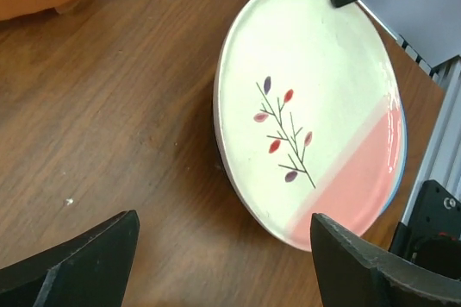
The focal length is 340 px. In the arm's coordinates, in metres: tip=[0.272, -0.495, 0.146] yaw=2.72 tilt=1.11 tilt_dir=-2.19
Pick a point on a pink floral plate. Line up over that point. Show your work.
Pink floral plate: at (309, 119)
Going straight down, the gripper lands at: (166, 231)
Offset right in the image ≈ 0.097 m
Offset up in the image ≈ 0.087 m
Image right, in the arm's axes = (cos(yaw), sin(yaw)) = (cos(2.72), sin(2.72)) = (-0.912, 0.409)
Image up, in the arm's axes = (-sin(yaw), cos(yaw)) = (-0.409, -0.912)
Move = offset right × image right + offset up × image up = 0.097 × (-0.912, 0.409) + 0.087 × (-0.409, -0.912) = (-0.124, -0.040) m
Goal = tip + move = (0.272, -0.495) + (-0.124, -0.040) = (0.148, -0.535) m
Distance to move = √((-0.124)² + (-0.040)²) = 0.130 m
Already lined up (within 0.02 m)? 0.130 ≥ 0.02, so no
